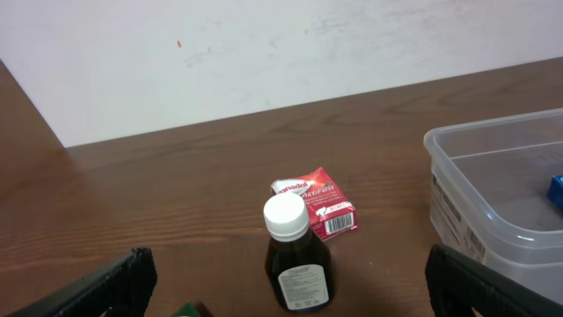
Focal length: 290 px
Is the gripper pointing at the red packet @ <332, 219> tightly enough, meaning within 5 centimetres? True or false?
False.
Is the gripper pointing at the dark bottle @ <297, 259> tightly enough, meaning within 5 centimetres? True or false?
False.
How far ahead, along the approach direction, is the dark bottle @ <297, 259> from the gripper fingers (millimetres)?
83 millimetres.
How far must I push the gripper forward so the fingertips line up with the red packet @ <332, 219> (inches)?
6.5 inches.
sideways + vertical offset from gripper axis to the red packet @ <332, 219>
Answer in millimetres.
Right by 51 millimetres and down by 112 millimetres.
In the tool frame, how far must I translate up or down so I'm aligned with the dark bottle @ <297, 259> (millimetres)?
Down by 84 millimetres.
